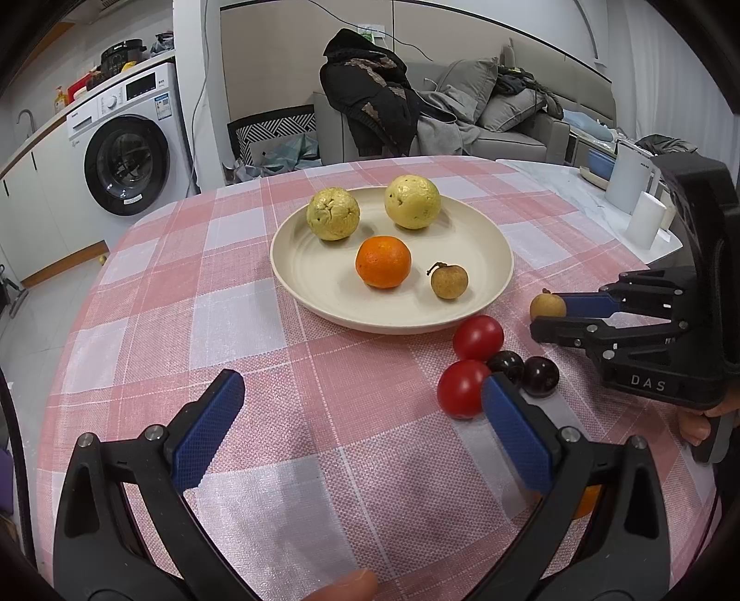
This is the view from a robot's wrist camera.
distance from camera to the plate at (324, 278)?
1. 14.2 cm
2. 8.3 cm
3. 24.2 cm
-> 3
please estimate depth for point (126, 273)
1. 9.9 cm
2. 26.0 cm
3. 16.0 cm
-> 2
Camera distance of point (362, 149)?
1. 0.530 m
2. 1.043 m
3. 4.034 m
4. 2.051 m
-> 2
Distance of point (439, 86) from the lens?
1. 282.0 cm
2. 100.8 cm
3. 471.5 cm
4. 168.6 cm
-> 4
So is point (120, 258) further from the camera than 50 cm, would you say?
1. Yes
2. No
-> 2
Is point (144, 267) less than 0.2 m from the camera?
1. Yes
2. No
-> 2
